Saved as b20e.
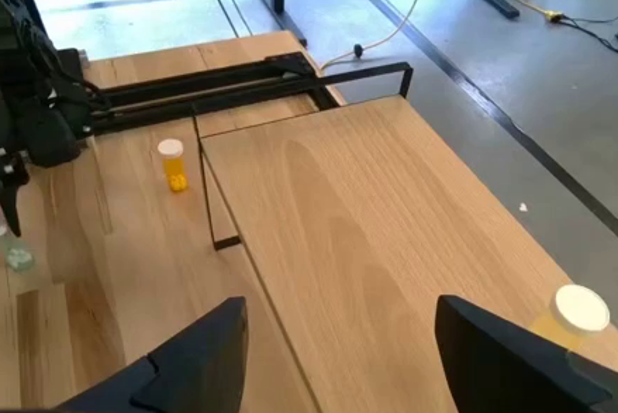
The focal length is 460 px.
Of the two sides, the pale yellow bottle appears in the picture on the right.
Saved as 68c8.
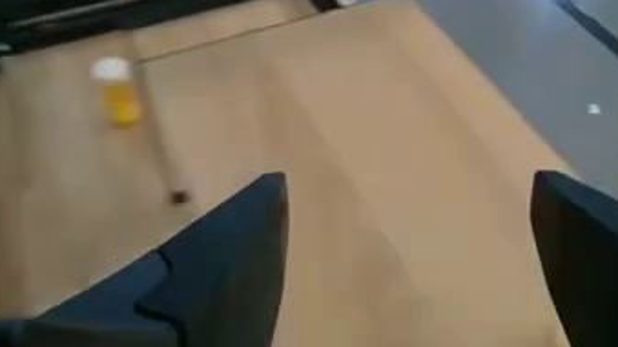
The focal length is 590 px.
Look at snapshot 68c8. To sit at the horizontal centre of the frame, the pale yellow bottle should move right.
